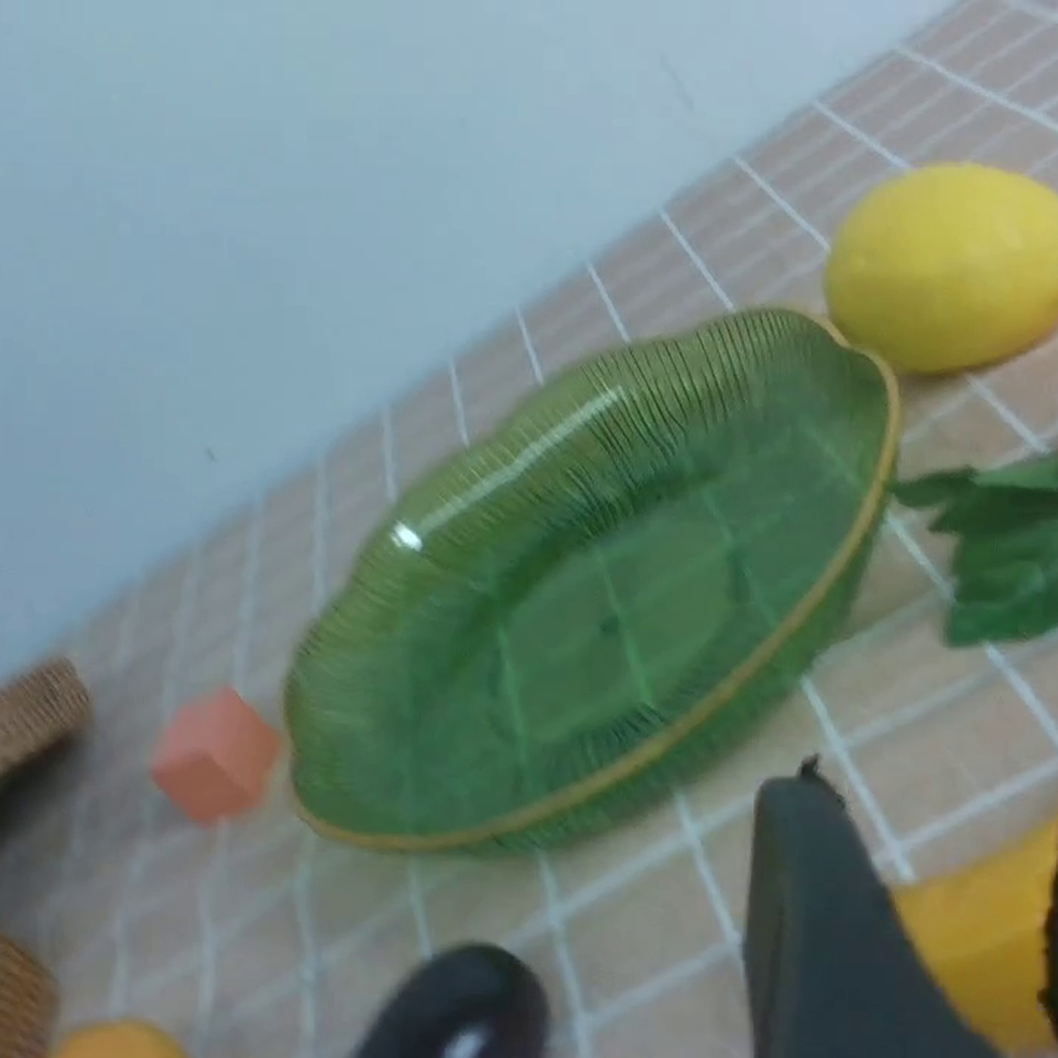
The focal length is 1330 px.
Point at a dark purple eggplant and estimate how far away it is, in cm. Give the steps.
Location: (469, 1008)
Edges: (388, 1000), (547, 1000)
Size in pixels = 547 - 388 = 159 px
Actual size ≈ 4.2 cm
Distance from the camera = focal length * actual size / size in pixels = 1330 * 4.2 / 159 = 35.1 cm
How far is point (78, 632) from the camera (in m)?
0.856
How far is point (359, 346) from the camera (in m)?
0.788
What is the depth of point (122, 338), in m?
0.768
